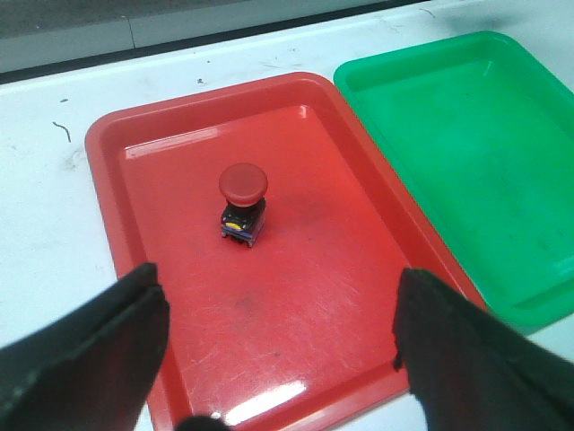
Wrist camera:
Prompt: 0.77 inches of clearance, enough for the red button at <244, 180>?
Response: No

Prompt: Estimate the distance that separates the red tray at <282, 341> and the red button at <244, 180>. No need to be exact. Write numbers in words.
Response: Five inches

Prompt: What's the z-distance of the red button at <244, 180> from the camera? No need to be exact. Write numbers in words.
Response: Thirteen inches

